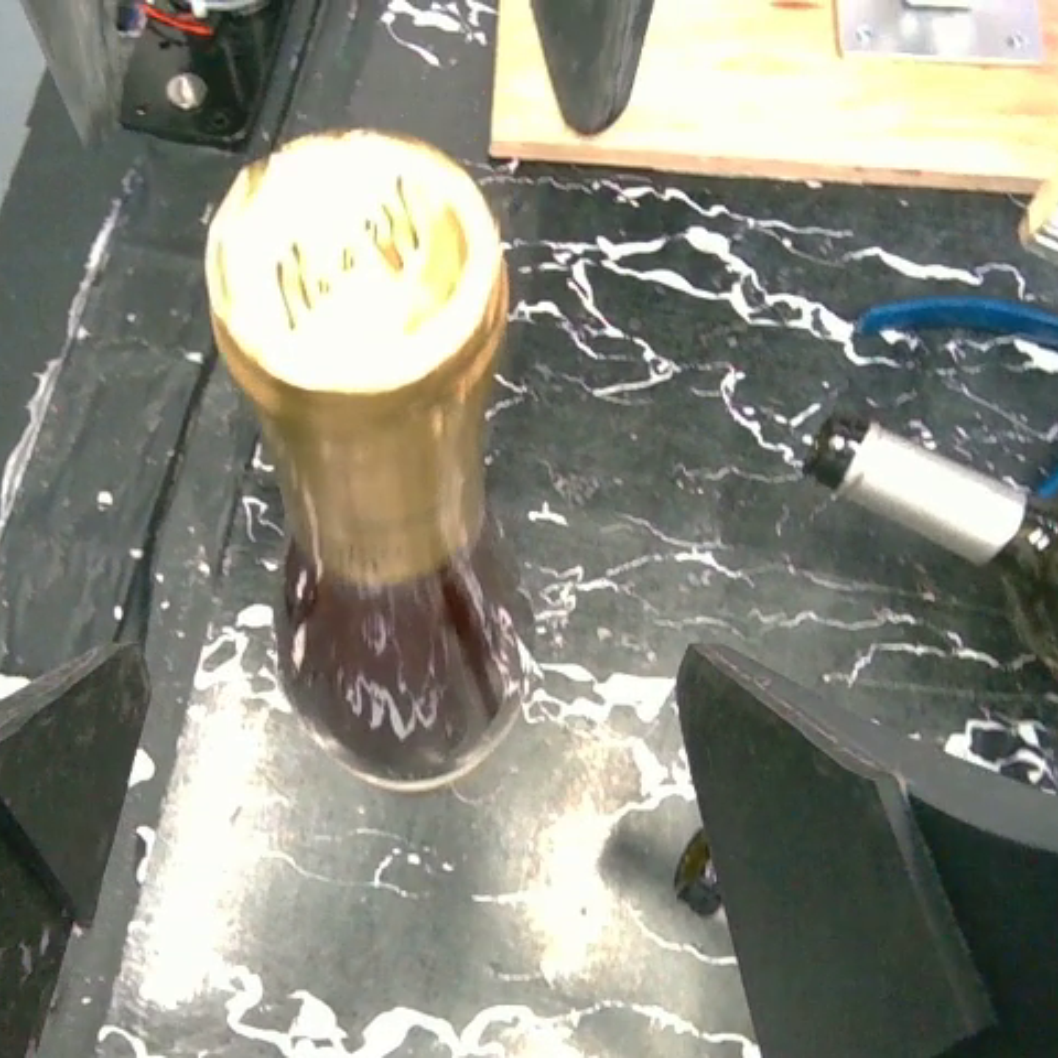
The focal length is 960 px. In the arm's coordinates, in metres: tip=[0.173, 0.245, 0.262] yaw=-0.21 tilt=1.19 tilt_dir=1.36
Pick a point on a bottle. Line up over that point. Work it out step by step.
Bottle: at (353, 232)
Going straight down, the gripper lands at: (402, 775)
Gap right in the image ≈ -0.006 m
Gap up in the image ≈ 0.025 m
Image right, in the arm's axes = (cos(yaw), sin(yaw)) = (cos(-0.21), sin(-0.21)) = (0.978, -0.208)
Image up, in the arm's axes = (-sin(yaw), cos(yaw)) = (0.208, 0.978)
Move = gap right · image right + gap up · image up = -0.006 · (0.978, -0.208) + 0.025 · (0.208, 0.978) = (-0.001, 0.026) m
Goal = tip + move = (0.173, 0.245) + (-0.001, 0.026) = (0.172, 0.271) m
Distance to move = √((-0.001)² + 0.026²) = 0.026 m
Lined up already (within 0.02 m)? 0.026 ≥ 0.02, so no
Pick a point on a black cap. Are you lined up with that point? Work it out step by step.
Black cap: at (845, 428)
Going straight down, the gripper lands at: (402, 775)
Gap right in the image ≈ 0.155 m
Gap up in the image ≈ 0.110 m
Image right, in the arm's axes = (cos(yaw), sin(yaw)) = (cos(-0.21), sin(-0.21)) = (0.978, -0.208)
Image up, in the arm's axes = (-sin(yaw), cos(yaw)) = (0.208, 0.978)
Move = gap right · image right + gap up · image up = 0.155 · (0.978, -0.208) + 0.110 · (0.208, 0.978) = (0.174, 0.075) m
Goal = tip + move = (0.173, 0.245) + (0.174, 0.075) = (0.347, 0.320) m
Distance to move = √(0.174² + 0.075²) = 0.189 m
Lined up (within 0.02 m)? 0.189 ≥ 0.02, so no
